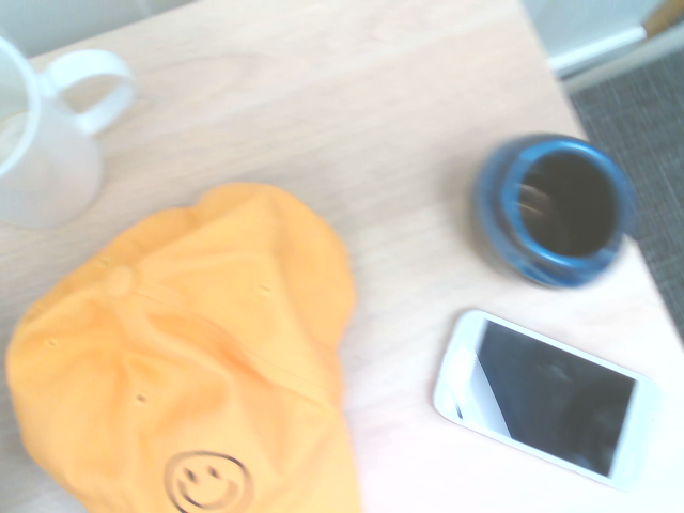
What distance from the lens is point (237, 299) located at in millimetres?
320

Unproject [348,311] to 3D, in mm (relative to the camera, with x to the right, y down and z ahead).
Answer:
(4, 32, 384)

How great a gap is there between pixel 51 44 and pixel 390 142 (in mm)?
245

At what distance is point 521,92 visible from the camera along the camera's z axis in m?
0.44

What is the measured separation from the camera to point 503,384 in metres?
0.40

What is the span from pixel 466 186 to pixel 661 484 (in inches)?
8.66

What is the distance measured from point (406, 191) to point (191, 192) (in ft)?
0.45

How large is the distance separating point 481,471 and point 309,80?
0.27 meters

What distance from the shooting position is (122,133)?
412mm

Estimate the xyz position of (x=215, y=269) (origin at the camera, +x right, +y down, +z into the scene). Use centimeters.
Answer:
(-6.3, 0.6, 32.2)

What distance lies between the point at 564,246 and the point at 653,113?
0.99m

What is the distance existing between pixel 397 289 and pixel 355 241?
0.04 metres

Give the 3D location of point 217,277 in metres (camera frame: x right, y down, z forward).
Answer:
(-0.062, 0.010, 0.322)

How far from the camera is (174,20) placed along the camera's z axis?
423 millimetres

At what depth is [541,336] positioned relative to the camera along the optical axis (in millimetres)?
409

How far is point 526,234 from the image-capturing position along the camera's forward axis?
34.8cm

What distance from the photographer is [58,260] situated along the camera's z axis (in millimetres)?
399

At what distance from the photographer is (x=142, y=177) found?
409mm
